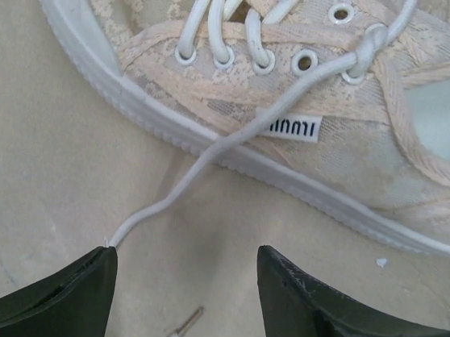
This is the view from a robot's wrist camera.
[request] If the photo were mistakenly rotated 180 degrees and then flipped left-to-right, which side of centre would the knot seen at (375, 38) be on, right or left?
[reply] right
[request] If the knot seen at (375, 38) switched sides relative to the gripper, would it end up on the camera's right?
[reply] no
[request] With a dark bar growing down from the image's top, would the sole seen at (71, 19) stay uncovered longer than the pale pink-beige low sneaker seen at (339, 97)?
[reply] no
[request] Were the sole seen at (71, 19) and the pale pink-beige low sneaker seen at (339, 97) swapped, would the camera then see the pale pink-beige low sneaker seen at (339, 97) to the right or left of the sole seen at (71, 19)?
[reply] left
